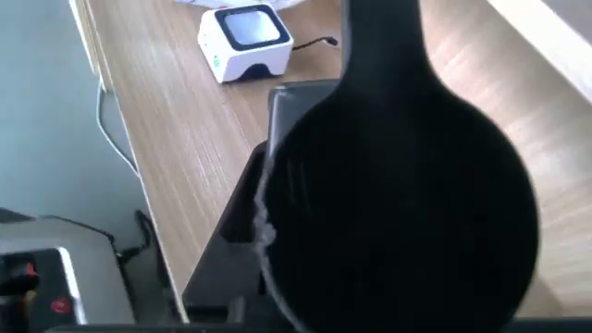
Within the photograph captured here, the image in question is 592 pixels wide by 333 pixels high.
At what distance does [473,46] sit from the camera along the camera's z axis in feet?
1.522

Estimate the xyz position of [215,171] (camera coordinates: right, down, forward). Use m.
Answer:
(-0.099, 0.008, 0.371)

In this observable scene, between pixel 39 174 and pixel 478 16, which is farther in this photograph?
pixel 39 174

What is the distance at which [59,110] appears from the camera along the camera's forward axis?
3.547 feet

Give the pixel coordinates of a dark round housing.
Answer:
(398,203)

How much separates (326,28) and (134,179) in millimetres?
825

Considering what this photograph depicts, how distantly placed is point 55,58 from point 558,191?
5.218 feet

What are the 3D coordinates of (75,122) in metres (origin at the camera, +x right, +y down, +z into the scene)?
(-0.796, -0.152, 1.079)

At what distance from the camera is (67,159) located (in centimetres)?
100.2

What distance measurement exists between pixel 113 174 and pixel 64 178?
138 mm

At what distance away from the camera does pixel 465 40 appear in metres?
0.471

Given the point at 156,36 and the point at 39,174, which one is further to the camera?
the point at 39,174

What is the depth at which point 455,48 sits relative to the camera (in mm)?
488

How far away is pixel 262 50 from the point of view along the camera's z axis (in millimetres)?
421

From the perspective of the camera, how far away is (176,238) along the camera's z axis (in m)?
0.318

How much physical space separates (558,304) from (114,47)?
0.734 m

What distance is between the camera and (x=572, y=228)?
0.408 meters
